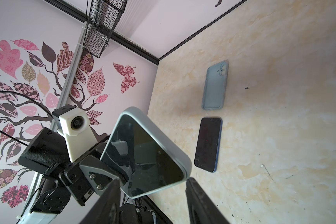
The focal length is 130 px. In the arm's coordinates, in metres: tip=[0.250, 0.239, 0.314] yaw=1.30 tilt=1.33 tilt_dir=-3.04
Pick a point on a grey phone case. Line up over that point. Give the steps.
Grey phone case: at (165, 143)
Where the gripper would land: (177, 188)
Offset right in the image ≈ 0.017 m (measured in the arm's xy plane; from this camera angle, the point appears left of the landing spot)
Offset up in the image ≈ 0.023 m
Image right, in the arm's axes = (cos(yaw), sin(yaw)) = (cos(1.30), sin(1.30)) = (0.267, 0.964)
Image up, in the arm's axes = (-sin(yaw), cos(yaw)) = (-0.964, 0.267)
Move = offset right × image right + offset up × image up = 0.017 × (0.267, 0.964) + 0.023 × (-0.964, 0.267) = (-0.018, 0.023) m
New position = tip + move = (0.250, 0.239) + (-0.018, 0.023) = (0.232, 0.262) m
Distance to move = √((-0.018)² + 0.023²) = 0.029 m
Lined up to begin with (within 0.02 m)? 0.029 ≥ 0.02, so no
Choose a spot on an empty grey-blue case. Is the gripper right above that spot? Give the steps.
Empty grey-blue case: at (214, 86)
Where the gripper would land: (177, 188)
Offset right in the image ≈ -0.044 m (measured in the arm's xy plane; from this camera angle, the point appears right of the landing spot)
Offset up in the image ≈ 0.304 m
Image right, in the arm's axes = (cos(yaw), sin(yaw)) = (cos(1.30), sin(1.30)) = (0.267, 0.964)
Image up, in the arm's axes = (-sin(yaw), cos(yaw)) = (-0.964, 0.267)
Move = offset right × image right + offset up × image up = -0.044 × (0.267, 0.964) + 0.304 × (-0.964, 0.267) = (-0.305, 0.039) m
New position = tip + move = (0.250, 0.239) + (-0.305, 0.039) = (-0.055, 0.278) m
Distance to move = √((-0.305)² + 0.039²) = 0.307 m
Lined up (within 0.02 m)? 0.307 ≥ 0.02, so no
